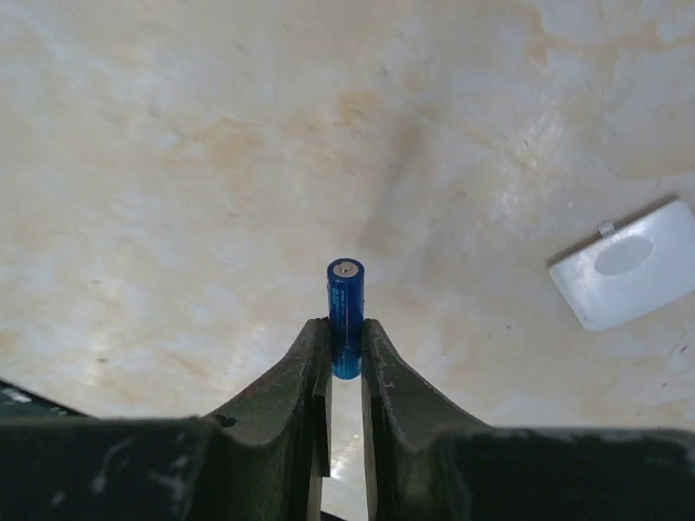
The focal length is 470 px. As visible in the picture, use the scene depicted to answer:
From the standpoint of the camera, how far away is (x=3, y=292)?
223 millimetres

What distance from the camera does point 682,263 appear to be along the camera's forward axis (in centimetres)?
15.9

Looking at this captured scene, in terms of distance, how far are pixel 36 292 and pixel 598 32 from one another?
24.9 centimetres

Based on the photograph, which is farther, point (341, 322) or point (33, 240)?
point (33, 240)

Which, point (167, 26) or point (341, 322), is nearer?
point (341, 322)

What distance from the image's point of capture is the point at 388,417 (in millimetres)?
73

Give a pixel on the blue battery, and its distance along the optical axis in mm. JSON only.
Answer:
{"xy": [343, 284], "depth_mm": 125}

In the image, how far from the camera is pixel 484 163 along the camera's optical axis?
0.16m

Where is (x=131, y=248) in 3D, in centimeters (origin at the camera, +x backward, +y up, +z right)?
(-20.0, 0.5, -9.1)

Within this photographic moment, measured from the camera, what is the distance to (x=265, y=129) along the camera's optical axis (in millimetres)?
167

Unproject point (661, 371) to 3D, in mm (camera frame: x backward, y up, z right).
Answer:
(-187, -46, 129)

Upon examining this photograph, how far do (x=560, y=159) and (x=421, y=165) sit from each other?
0.152 feet

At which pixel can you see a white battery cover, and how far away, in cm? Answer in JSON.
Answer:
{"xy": [634, 264], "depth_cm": 16.3}

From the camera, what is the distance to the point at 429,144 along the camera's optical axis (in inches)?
6.33

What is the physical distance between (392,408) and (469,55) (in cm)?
11.6

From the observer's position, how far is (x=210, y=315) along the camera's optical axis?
0.689 feet

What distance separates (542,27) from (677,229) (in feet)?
0.27

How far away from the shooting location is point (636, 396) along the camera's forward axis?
0.639 feet

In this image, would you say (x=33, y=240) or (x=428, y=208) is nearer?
(x=428, y=208)
